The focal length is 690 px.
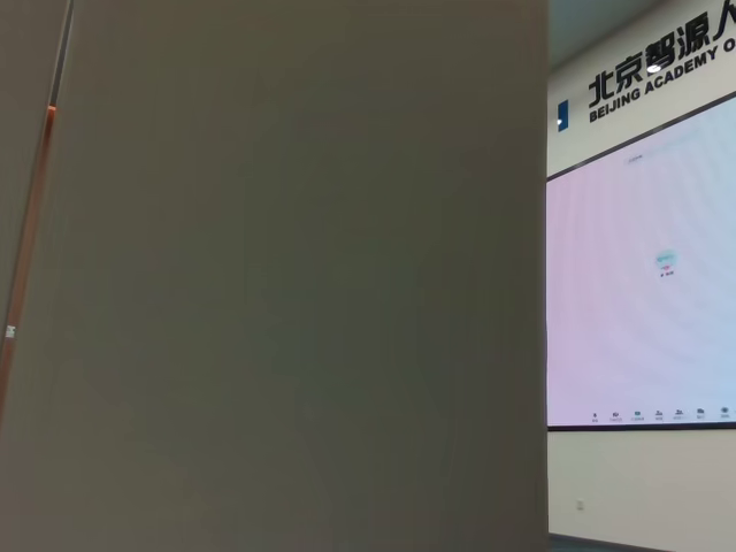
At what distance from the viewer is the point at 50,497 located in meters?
0.40

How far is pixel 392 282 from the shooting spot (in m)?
0.52

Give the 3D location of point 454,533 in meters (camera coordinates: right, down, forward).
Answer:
(0.058, 0.187, 0.514)

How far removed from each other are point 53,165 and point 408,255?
9.87 inches

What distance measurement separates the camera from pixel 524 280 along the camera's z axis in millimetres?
578

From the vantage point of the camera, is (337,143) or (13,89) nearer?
(13,89)

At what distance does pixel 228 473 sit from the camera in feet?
1.47

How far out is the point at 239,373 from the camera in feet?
1.51

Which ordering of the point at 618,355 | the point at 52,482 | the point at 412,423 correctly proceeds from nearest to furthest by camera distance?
the point at 52,482, the point at 412,423, the point at 618,355

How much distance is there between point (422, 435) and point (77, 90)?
0.33 metres

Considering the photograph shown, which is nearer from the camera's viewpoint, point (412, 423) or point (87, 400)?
point (87, 400)

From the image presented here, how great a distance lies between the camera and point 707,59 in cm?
502.9

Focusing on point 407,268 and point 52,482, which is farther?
point 407,268

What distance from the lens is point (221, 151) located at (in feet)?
1.58

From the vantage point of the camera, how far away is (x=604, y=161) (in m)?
5.63

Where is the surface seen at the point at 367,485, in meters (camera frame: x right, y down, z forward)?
(-0.006, 0.146, 0.489)

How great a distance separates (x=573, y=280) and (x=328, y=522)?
19.017ft

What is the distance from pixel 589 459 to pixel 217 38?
5.89 m

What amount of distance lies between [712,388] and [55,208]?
5351 mm

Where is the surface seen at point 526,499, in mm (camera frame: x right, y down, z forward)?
(117, 172, 545)

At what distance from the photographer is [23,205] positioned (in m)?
0.42

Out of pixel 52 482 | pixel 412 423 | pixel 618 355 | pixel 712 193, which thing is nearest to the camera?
pixel 52 482

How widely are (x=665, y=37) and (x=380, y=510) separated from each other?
5.67m
